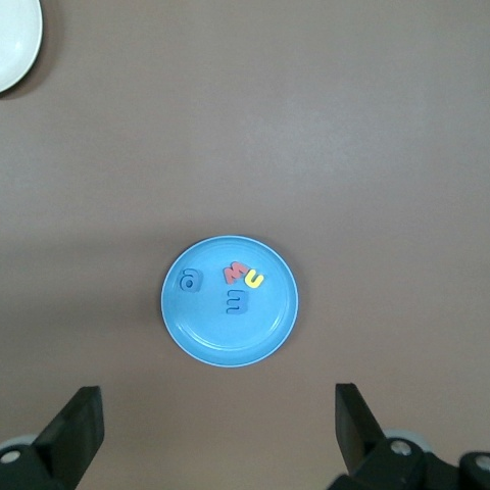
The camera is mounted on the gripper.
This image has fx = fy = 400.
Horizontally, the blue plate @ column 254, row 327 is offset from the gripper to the right.
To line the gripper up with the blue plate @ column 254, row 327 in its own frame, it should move 2.8 cm to the right and 11.0 cm down.
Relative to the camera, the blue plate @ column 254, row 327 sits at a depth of 59.4 cm.
